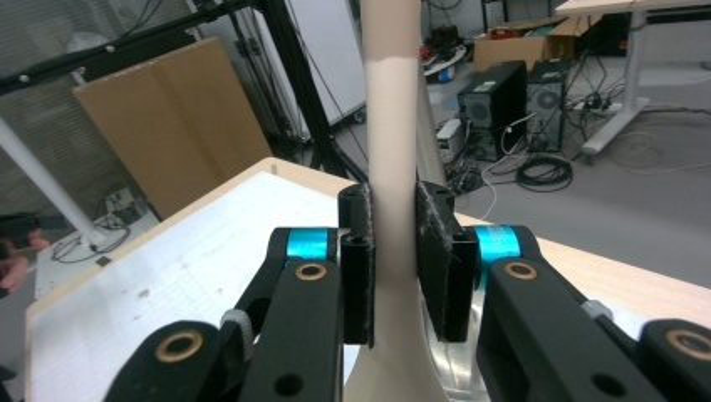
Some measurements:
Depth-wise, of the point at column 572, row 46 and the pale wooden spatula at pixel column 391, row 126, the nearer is the pale wooden spatula at pixel column 391, row 126.
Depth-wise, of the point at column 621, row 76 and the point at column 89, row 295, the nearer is the point at column 89, row 295.
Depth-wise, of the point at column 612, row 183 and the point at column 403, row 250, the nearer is the point at column 403, row 250.
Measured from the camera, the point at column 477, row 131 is 1.7 meters away.
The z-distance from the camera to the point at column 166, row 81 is 1.8 meters.
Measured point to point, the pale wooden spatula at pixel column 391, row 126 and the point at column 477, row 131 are 1.8 meters apart.
